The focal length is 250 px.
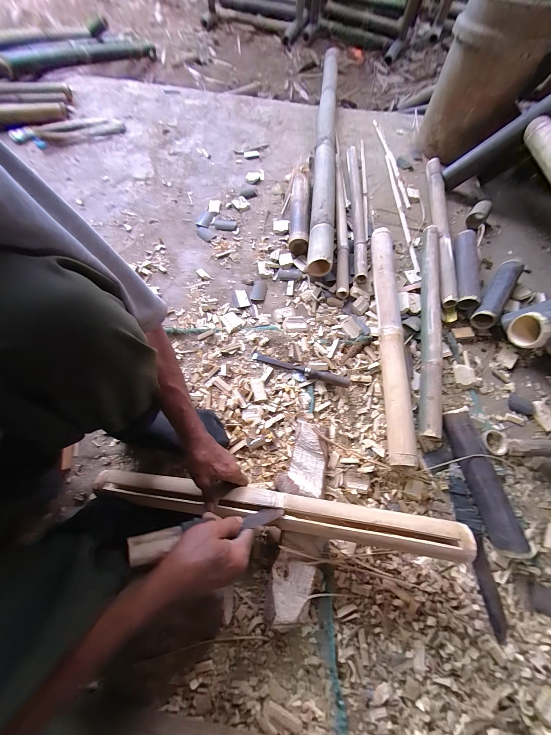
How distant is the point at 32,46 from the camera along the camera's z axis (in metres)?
1.117

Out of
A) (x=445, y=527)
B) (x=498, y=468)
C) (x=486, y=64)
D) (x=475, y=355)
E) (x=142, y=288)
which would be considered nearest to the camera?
(x=142, y=288)

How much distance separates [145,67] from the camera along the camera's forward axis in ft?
4.704

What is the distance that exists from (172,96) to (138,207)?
71.6 centimetres

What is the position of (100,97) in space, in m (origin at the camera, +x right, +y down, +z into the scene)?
(-0.738, -1.141, 1.049)

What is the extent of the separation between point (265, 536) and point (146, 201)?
1037 millimetres

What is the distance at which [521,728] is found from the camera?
1.279 feet

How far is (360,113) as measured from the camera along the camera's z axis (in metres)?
1.143

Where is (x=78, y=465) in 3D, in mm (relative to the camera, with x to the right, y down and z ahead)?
(-416, 206, 524)

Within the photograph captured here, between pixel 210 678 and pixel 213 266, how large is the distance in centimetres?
88.3

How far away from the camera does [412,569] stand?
1.551 feet

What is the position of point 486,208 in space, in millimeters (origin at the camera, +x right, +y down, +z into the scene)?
(681, -514, 802)

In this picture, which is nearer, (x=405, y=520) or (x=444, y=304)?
(x=405, y=520)

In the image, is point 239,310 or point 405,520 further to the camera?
point 239,310

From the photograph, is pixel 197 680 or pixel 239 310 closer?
pixel 197 680

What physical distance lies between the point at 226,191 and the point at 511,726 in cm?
138.5

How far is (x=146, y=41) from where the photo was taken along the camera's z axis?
1.500 meters

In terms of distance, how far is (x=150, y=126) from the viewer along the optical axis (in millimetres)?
992

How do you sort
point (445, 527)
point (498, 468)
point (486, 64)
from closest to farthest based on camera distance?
1. point (445, 527)
2. point (498, 468)
3. point (486, 64)

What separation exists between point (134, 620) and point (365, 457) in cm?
44.1

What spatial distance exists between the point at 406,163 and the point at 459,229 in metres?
0.349

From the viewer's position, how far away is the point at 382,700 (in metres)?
0.405

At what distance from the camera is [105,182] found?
0.856 metres
